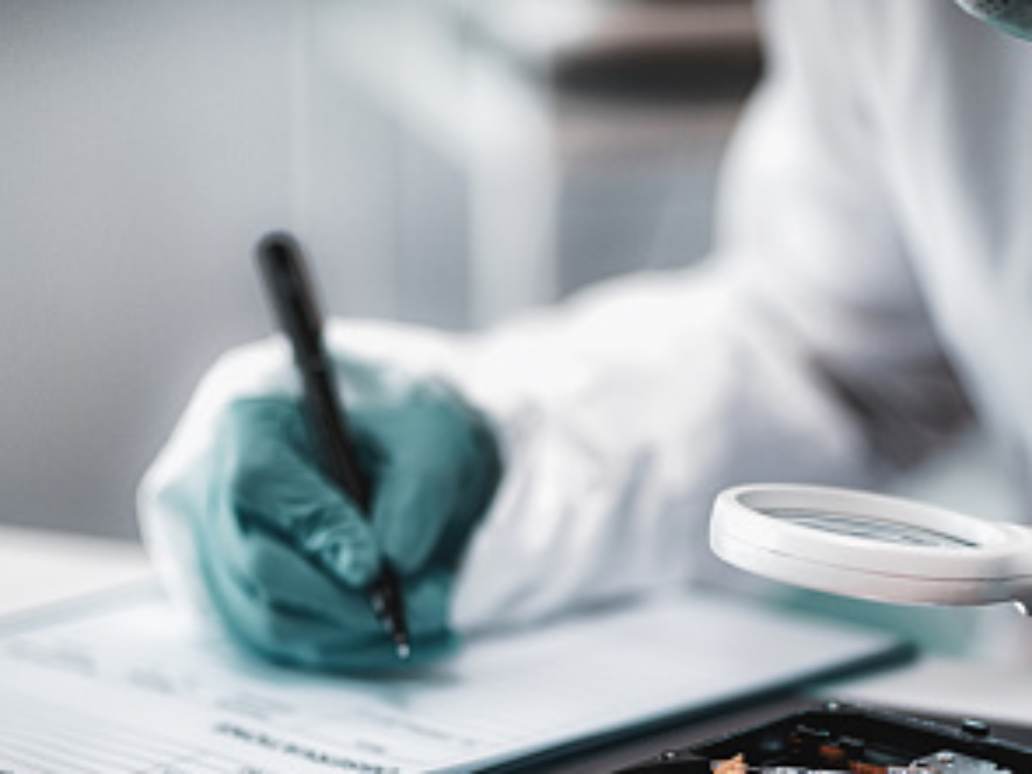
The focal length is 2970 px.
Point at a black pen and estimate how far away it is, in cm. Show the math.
Location: (327, 404)
Endpoints: (271, 232), (404, 656)
Span in the image = sqrt((404 - 271)^2 + (656 - 232)^2) = 444 px
True span: about 14.6 cm
Distance from the camera = focal length * true span / span in the image = 2970 * 14.6 / 444 = 97.7 cm
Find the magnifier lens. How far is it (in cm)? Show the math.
Location: (869, 527)
Endpoints: (760, 509), (974, 544)
Span in the image = sqrt((974 - 760)^2 + (544 - 509)^2) = 217 px
True span: about 5.6 cm
Distance from the camera = focal length * true span / span in the image = 2970 * 5.6 / 217 = 76.6 cm
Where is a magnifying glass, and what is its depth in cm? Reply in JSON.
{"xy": [949, 555], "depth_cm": 75.1}
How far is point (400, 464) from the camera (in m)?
0.978
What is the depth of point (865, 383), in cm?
126.5
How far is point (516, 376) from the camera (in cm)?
108.9
